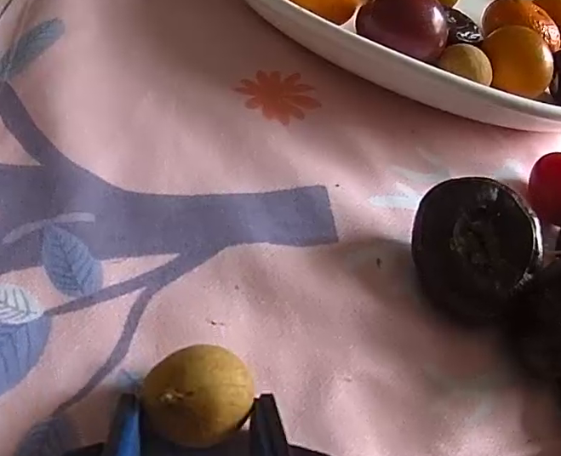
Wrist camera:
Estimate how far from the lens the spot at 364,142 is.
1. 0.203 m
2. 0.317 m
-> 1
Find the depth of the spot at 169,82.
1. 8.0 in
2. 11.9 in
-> 1
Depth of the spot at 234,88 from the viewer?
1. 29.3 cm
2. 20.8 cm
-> 2
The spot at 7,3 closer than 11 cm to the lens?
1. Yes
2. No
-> 2
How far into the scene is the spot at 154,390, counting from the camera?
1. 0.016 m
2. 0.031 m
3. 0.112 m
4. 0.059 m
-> 3
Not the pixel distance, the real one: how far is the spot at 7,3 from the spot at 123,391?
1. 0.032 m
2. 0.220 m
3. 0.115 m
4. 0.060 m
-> 2
